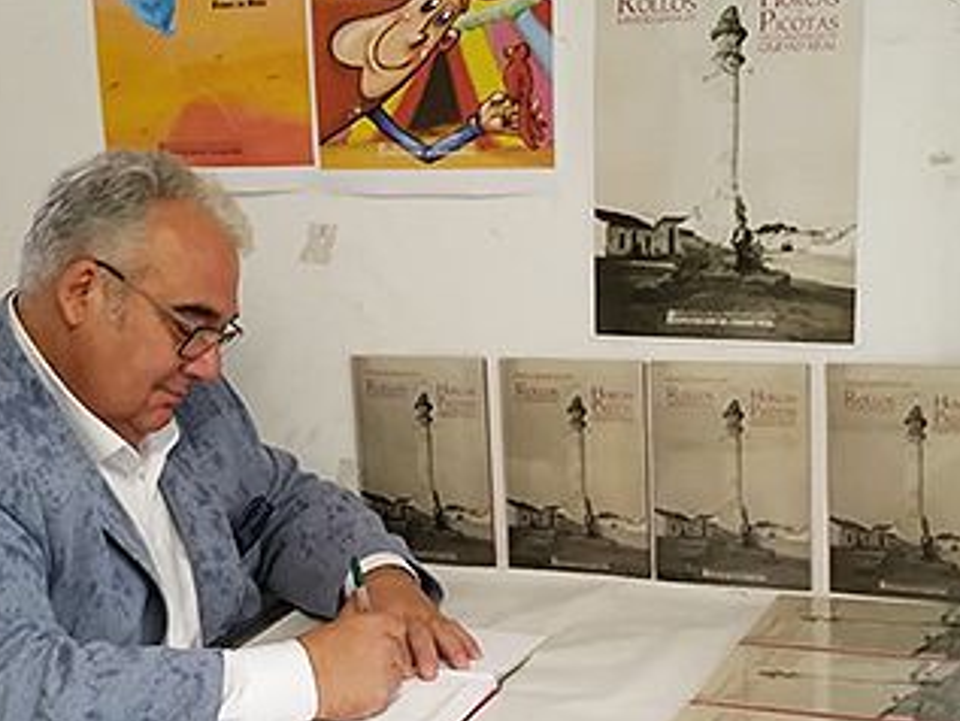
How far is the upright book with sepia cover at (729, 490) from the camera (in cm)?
161.2
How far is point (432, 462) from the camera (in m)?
1.735
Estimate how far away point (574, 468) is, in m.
1.669
